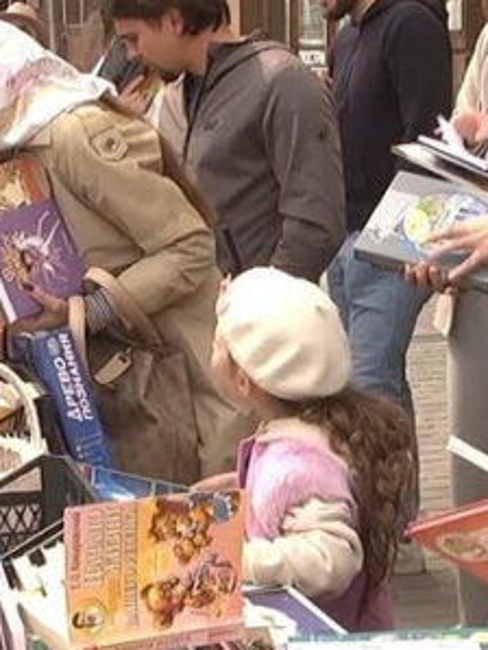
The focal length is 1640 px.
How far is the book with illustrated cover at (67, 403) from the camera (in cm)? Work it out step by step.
Edge pixels: (37, 331), (96, 466)
Physical size ≈ 28.7 cm
Size in the image = √((96 - 37)² + (466 - 331)²) = 147 px
Depth = focal length · physical size / size in the image = 1640 · 28.7 / 147 = 320.2 cm
